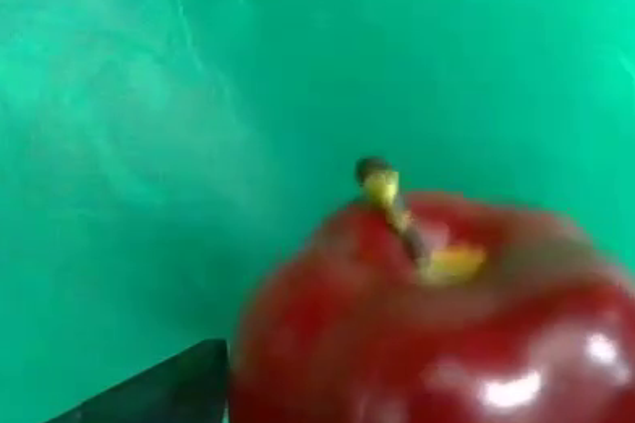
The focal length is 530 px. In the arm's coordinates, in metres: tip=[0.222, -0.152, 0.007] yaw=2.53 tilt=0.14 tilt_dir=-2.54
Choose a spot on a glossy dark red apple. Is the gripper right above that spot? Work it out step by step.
Glossy dark red apple: at (457, 381)
Where the gripper would land: (419, 359)
Offset right in the picture ≈ -0.001 m
Offset up in the picture ≈ 0.014 m (measured in the arm's xy plane; from this camera angle, the point appears below the landing spot)
Picture right, in the arm's axes = (cos(yaw), sin(yaw)) = (cos(2.53), sin(2.53)) = (-0.819, 0.574)
Picture up, in the arm's axes = (-sin(yaw), cos(yaw)) = (-0.574, -0.819)
Move = offset right * picture right + offset up * picture up = -0.001 * (-0.819, 0.574) + 0.014 * (-0.574, -0.819) = (-0.007, -0.012) m
New position = tip + move = (0.222, -0.152) + (-0.007, -0.012) = (0.215, -0.164) m
Distance to move = sqrt((-0.007)^2 + (-0.012)^2) = 0.014 m
Lined up (within 0.02 m)? 0.014 < 0.02, so yes
